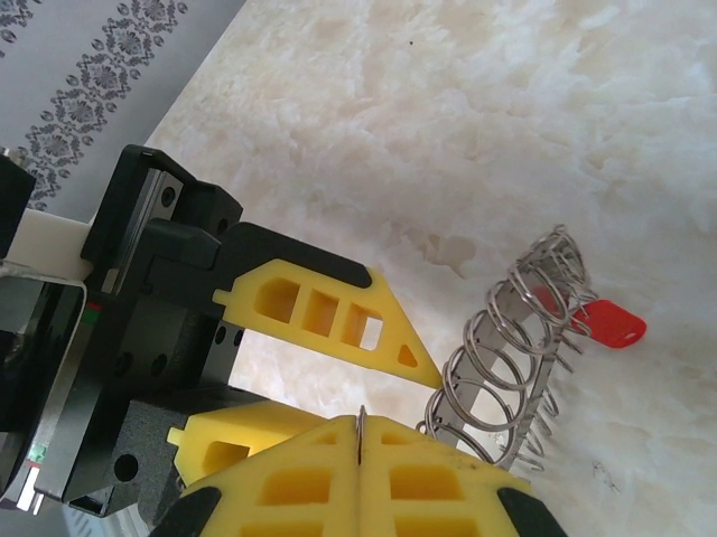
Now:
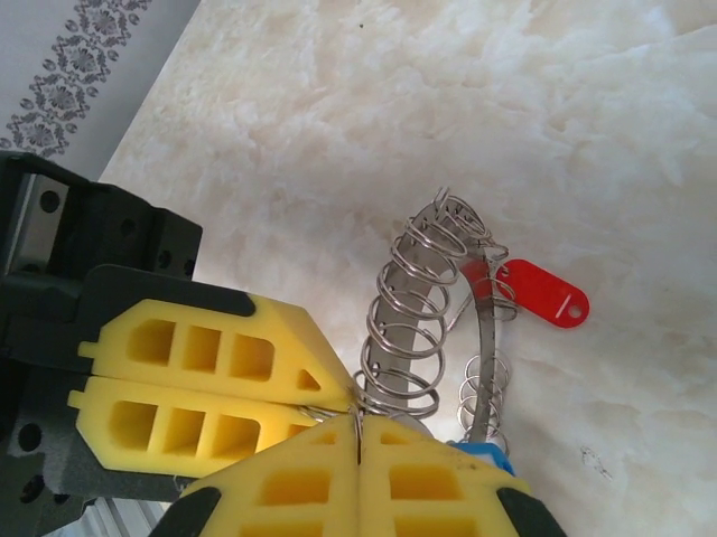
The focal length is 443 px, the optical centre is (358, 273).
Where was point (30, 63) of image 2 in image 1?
[81, 42]
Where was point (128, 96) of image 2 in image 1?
[168, 81]
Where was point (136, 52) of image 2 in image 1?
[180, 39]
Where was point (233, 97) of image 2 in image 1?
[277, 96]
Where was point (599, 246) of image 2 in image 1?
[626, 280]
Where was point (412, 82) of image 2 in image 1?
[458, 104]
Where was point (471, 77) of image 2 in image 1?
[515, 106]
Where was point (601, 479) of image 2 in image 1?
[609, 492]
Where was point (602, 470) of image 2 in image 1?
[611, 484]
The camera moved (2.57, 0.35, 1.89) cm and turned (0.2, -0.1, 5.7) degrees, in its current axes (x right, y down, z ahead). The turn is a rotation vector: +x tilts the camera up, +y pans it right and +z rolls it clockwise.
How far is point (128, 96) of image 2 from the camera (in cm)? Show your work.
In image 1: (168, 81)
Lens distortion: small
Without the rotation = (168, 81) rotated by (-0.2, 0.1, -5.7) degrees = (151, 103)
Shift in x = 151 - 128 = 23 px
Pixels from centre = 151 - 358 = -207 px
Depth = (focal length * move right - pixels from centre * move ahead) / shift = (443 * 2.57 - (-207) * 1.89) / 23 = (1138.51 - (-391.23)) / 23 = 1529.74 / 23 = 66.5 cm
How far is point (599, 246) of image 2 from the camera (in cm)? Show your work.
In image 1: (626, 280)
Lens distortion: small
Without the rotation = (626, 280) rotated by (-0.2, 0.1, -5.7) degrees = (626, 255)
Shift in x = 626 - 599 = 27 px
Pixels from centre = 626 - 358 = 268 px
Depth = (focal length * move right - pixels from centre * move ahead) / shift = (443 * 2.57 - 268 * 1.89) / 27 = (1138.51 - 506.52) / 27 = 631.99 / 27 = 23.4 cm
